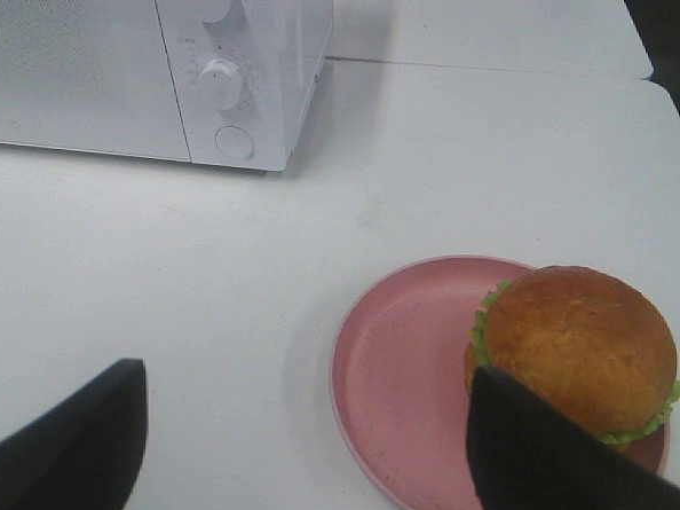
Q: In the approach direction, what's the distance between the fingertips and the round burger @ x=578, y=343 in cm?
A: 15.9 centimeters ahead.
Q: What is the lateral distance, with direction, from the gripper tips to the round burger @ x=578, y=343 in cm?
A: 14.1 centimeters right to line up with the round burger @ x=578, y=343.
